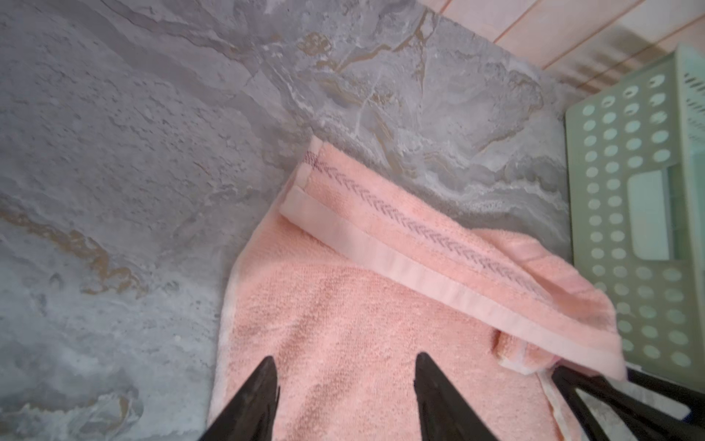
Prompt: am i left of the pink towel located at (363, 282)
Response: yes

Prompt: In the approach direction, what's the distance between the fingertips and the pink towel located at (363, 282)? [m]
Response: 0.078 meters

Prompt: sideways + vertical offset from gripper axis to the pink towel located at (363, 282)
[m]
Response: 0.014 meters to the right / 0.023 meters down

